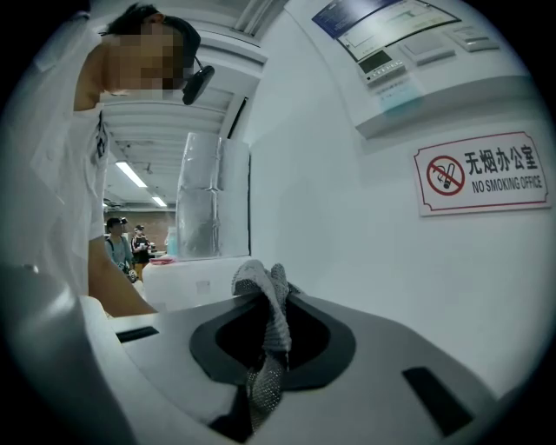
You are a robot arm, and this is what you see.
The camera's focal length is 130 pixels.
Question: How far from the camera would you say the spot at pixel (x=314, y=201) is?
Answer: Close to 35.1 cm.

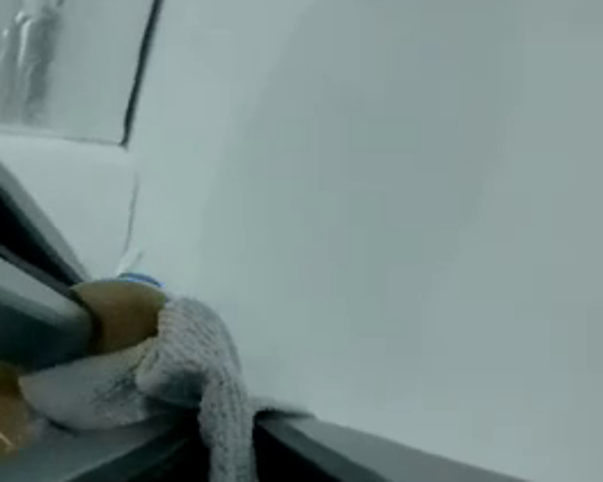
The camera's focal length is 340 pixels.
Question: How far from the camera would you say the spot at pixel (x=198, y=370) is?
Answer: Close to 9.2 cm.

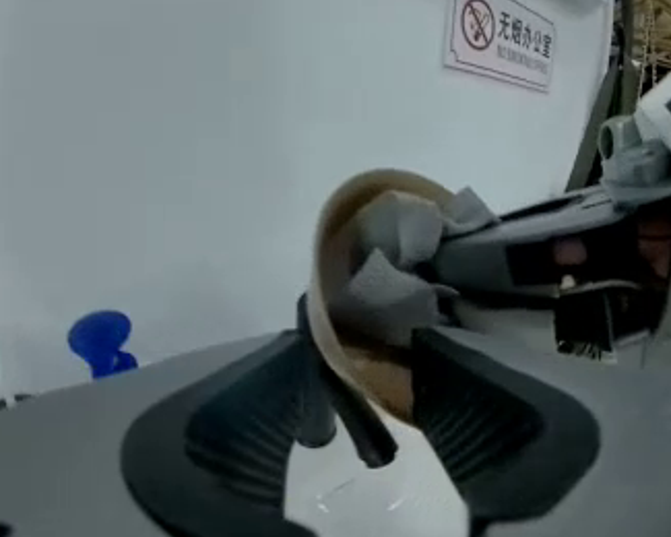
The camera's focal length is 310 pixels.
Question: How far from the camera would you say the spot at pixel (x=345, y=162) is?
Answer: Close to 29.5 cm.

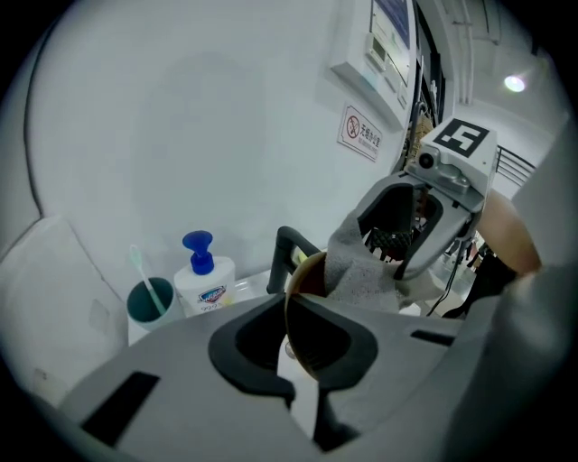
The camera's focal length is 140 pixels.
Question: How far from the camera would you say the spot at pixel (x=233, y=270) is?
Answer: Close to 20.9 cm.

